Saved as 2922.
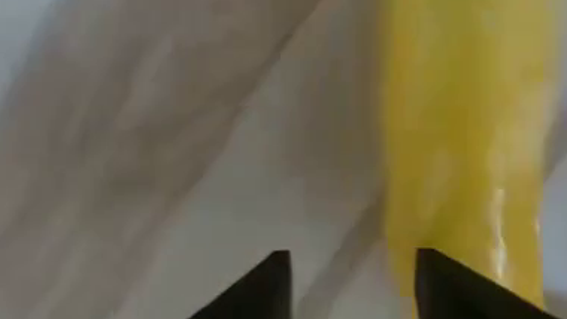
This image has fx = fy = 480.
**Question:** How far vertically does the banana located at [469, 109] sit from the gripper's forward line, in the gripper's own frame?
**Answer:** Up 33 millimeters.

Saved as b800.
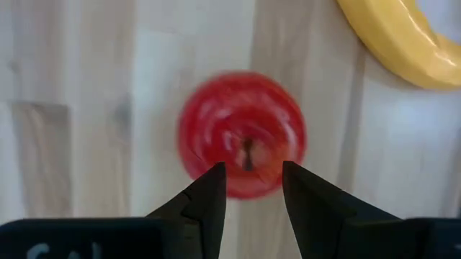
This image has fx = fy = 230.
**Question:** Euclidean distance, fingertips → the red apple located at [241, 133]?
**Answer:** 26 millimeters.

